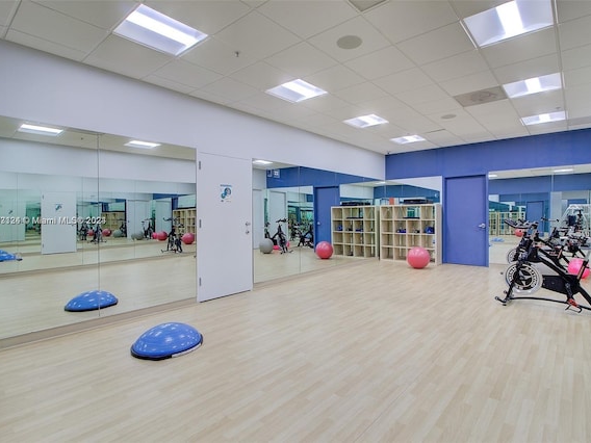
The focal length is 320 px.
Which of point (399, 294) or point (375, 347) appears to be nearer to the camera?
point (375, 347)

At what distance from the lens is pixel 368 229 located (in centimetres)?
929

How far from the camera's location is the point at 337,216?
29.1ft

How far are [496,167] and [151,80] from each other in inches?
308

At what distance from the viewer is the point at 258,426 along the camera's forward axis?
2083 mm

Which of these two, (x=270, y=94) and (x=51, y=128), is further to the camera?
(x=270, y=94)

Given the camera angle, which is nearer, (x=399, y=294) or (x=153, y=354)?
(x=153, y=354)

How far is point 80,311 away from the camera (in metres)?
4.23

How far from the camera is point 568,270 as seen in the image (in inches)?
240

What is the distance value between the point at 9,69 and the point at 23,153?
102cm

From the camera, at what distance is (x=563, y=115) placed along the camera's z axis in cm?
588

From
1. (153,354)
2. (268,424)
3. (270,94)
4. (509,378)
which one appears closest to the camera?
(268,424)

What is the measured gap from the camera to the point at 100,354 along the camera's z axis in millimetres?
3276

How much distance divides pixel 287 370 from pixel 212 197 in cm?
320

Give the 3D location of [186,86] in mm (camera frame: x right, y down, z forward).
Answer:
(-1530, -1906, 4640)

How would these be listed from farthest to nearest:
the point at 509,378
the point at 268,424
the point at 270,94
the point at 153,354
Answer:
the point at 270,94 → the point at 153,354 → the point at 509,378 → the point at 268,424

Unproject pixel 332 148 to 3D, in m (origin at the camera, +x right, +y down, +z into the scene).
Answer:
(0.92, -1.80, 7.92)

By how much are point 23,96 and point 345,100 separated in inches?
162

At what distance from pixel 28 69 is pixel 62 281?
9.59 ft

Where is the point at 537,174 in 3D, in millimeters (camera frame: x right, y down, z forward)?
(5767, -1128, 7529)

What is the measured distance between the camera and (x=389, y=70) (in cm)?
414

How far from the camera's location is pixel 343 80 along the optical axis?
14.6 ft

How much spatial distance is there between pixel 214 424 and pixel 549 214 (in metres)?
8.84
